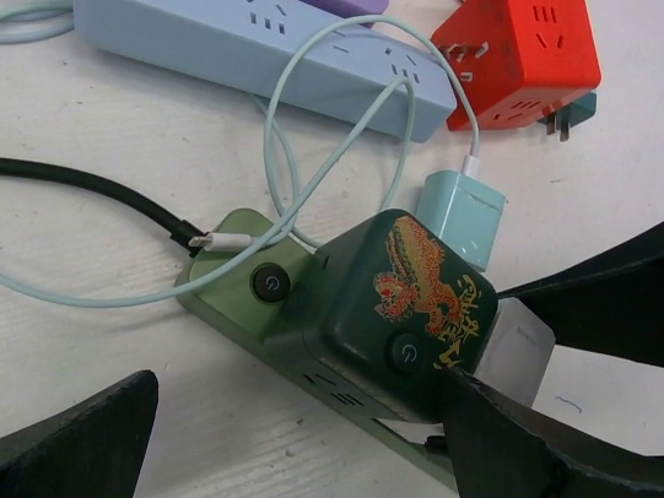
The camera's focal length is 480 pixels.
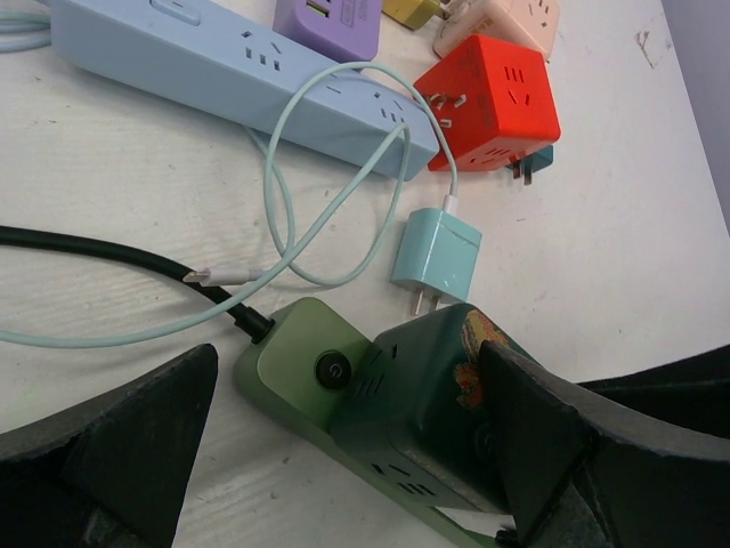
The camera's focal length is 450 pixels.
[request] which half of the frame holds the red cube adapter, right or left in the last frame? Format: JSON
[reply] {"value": "right"}
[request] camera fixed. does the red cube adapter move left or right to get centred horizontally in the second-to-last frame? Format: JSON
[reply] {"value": "left"}
